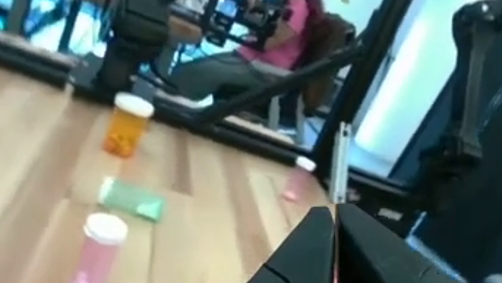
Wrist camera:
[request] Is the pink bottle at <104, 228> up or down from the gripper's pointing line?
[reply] Down.
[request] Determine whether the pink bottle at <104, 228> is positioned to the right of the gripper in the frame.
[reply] No.
